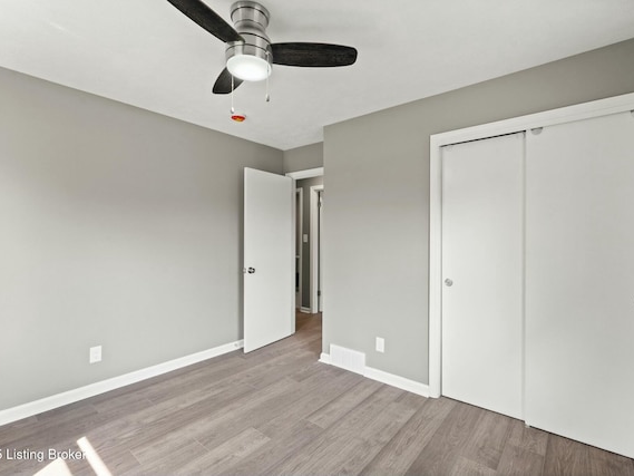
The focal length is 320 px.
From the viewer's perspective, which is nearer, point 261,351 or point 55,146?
point 55,146

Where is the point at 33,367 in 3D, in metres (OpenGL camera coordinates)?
(-2.04, -0.93, -2.29)

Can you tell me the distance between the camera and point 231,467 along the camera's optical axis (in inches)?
70.2

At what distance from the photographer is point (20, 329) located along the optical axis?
87.8 inches

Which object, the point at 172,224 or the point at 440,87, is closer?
the point at 440,87

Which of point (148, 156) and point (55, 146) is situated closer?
point (55, 146)

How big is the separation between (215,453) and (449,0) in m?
2.77

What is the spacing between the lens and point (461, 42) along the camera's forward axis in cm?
188

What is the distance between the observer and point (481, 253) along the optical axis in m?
2.36

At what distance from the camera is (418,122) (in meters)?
2.65

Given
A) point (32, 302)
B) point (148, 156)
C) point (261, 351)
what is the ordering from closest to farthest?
point (32, 302) < point (148, 156) < point (261, 351)

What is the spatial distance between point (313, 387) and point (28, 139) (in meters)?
2.87

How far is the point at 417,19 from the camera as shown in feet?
5.50

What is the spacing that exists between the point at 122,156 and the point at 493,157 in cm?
300

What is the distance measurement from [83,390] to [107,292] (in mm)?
769

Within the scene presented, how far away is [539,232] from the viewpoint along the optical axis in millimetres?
2105

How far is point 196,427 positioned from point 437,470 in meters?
1.54

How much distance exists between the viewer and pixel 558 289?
2.05 metres

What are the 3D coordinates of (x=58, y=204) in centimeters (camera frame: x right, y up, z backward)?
(-195, 25, -239)

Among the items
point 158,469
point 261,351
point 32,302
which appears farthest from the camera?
point 261,351

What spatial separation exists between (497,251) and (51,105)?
3451 millimetres

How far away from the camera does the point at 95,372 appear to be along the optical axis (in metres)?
2.58

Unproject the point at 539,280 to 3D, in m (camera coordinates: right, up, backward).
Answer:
(1.49, -0.28, -2.11)
